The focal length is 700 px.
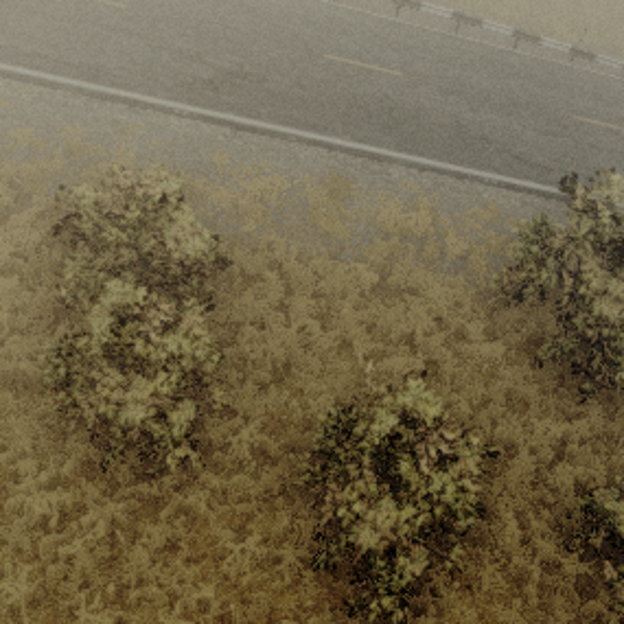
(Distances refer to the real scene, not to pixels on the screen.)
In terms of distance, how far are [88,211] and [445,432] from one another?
20.5 ft

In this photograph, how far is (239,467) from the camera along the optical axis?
11.5 meters

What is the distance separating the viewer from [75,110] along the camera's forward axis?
16.1 m

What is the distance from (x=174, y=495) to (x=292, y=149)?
8.38 meters

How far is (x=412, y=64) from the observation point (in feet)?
63.2

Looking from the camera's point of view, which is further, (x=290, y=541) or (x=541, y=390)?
(x=541, y=390)

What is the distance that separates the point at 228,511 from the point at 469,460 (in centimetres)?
375

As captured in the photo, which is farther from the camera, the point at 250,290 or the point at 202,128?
the point at 202,128

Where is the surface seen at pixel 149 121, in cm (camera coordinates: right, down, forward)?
(-348, -432, 1620)

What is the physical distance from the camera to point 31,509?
10514mm

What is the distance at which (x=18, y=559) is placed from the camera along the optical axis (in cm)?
1042

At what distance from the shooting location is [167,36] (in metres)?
18.1

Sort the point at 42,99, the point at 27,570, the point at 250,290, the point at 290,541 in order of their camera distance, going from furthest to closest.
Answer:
the point at 42,99
the point at 250,290
the point at 290,541
the point at 27,570

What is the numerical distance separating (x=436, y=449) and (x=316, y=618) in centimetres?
261

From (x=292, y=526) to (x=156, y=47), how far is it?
1231 centimetres

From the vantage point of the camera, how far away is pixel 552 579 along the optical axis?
10.8 metres

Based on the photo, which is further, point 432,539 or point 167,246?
point 167,246

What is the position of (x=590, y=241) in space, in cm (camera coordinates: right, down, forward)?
(495, -122, 1176)

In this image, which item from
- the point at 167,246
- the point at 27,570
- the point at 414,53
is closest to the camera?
the point at 27,570

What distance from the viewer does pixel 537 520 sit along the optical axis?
11.3 meters

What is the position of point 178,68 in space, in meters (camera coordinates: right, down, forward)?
(-3.15, -5.96, 17.32)

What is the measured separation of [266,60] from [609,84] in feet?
36.6

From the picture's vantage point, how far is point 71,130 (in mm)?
15611
